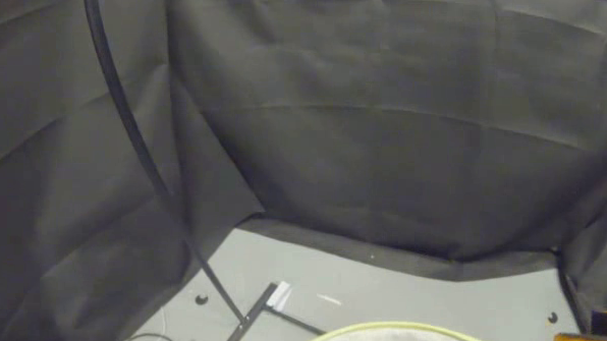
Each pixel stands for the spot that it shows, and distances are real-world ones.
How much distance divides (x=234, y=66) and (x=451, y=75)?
55.9cm

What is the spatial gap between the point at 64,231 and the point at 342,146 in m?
0.798

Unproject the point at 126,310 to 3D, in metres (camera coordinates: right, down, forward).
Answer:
(-0.584, 0.476, 0.844)

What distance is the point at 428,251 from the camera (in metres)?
0.900

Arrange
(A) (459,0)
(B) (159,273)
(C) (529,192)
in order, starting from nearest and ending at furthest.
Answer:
1. (A) (459,0)
2. (C) (529,192)
3. (B) (159,273)

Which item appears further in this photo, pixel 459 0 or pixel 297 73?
pixel 297 73

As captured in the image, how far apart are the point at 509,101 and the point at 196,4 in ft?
2.782

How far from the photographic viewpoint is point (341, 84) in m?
0.772

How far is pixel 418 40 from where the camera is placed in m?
0.647

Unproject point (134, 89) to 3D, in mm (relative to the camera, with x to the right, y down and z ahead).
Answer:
(-487, -287, 837)

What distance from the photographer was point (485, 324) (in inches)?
25.97

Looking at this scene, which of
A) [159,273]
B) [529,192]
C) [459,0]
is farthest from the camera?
[159,273]

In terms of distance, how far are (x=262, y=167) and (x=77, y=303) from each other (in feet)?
2.477

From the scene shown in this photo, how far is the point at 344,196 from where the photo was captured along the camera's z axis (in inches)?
36.91

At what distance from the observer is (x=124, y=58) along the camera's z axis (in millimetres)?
787

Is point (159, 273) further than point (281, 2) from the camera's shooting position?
Yes

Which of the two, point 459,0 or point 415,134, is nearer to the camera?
point 459,0

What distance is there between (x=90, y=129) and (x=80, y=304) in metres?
0.569

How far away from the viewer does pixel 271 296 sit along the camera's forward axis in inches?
34.01

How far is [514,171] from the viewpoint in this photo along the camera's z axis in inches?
26.63

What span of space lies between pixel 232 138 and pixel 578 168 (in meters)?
0.974

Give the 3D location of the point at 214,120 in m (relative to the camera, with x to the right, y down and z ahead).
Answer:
(-0.281, -0.186, 1.000)

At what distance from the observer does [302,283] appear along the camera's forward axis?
2.911ft
